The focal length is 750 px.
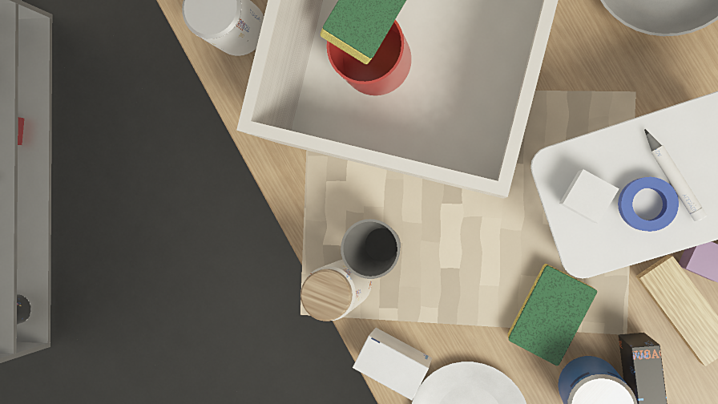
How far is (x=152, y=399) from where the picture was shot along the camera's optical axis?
1.866 metres

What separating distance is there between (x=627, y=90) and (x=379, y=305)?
408 mm

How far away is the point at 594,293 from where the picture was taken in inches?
34.96

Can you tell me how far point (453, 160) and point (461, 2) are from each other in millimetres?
201

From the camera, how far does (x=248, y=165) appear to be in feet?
3.260

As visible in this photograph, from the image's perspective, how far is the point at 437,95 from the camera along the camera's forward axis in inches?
37.41

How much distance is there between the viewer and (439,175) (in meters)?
0.783

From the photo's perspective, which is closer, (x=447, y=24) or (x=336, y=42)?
(x=336, y=42)

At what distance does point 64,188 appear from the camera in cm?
190.9

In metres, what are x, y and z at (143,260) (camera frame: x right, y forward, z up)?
(-0.540, 1.873, -0.145)

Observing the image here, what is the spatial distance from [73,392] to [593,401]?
1.487m

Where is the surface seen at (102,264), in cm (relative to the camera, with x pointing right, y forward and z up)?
(-64.6, 189.0, -15.9)

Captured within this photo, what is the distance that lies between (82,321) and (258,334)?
46.4cm

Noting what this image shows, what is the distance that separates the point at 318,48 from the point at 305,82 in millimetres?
48

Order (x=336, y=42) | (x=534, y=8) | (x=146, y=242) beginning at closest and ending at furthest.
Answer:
(x=336, y=42) → (x=534, y=8) → (x=146, y=242)

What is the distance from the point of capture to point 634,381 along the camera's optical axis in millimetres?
842

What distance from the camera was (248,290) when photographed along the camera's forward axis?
1.828 metres

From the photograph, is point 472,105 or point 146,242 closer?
point 472,105

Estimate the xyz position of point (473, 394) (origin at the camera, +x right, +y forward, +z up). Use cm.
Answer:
(14.4, 94.0, -24.2)

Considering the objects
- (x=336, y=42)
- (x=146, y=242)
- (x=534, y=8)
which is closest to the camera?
(x=336, y=42)

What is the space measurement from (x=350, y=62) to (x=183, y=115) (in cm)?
99.0

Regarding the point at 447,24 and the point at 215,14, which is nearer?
the point at 215,14

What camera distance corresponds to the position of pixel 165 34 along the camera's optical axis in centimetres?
186.6
